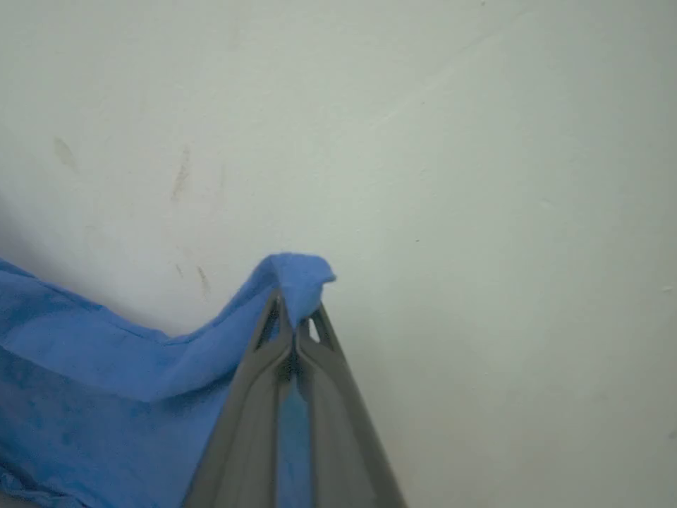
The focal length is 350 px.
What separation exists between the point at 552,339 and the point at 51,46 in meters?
0.283

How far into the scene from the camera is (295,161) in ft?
0.535

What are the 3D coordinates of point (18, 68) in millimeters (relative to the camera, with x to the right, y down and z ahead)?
(-153, -90, 144)

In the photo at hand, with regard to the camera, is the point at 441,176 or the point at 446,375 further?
the point at 446,375

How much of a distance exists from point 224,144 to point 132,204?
0.057m

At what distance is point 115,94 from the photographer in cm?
15.4

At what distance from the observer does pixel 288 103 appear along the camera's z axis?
15.9cm

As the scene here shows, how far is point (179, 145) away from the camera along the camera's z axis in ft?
0.519

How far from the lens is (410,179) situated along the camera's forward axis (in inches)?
6.45

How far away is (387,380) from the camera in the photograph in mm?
207

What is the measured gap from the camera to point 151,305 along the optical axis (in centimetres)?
19.3

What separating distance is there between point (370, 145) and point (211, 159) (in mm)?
75

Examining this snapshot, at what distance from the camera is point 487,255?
0.558ft

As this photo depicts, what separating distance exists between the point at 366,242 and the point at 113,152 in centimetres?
13.0

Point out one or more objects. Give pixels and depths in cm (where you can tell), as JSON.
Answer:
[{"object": "garment", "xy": [56, 353]}, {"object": "pale wall", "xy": [479, 177], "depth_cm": 16.2}]

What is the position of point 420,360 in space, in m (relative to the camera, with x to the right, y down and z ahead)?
(0.044, 0.058, 0.198)
